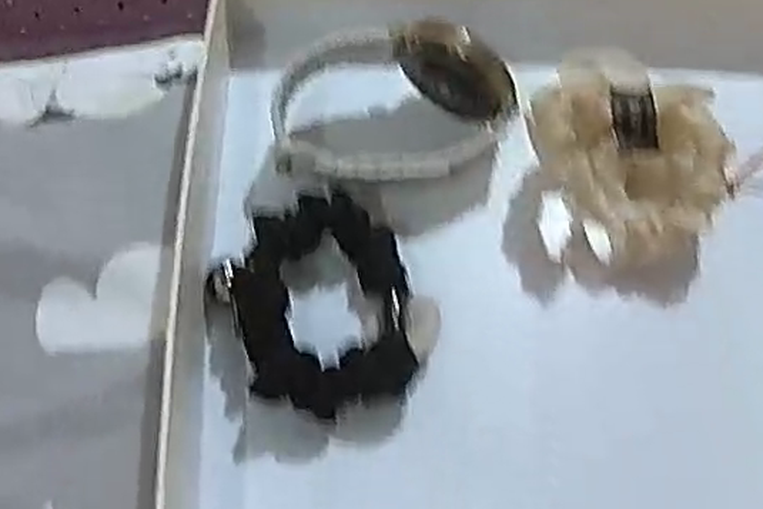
Check whether the width of the whole black scrunchie seen at (382, 367) is under 39 millimetres. Yes or no? Answer: no
I'd like to know the distance between the watch seen at (438, 59) and the white tray seen at (596, 471). [mm] Just the number. Answer: 138
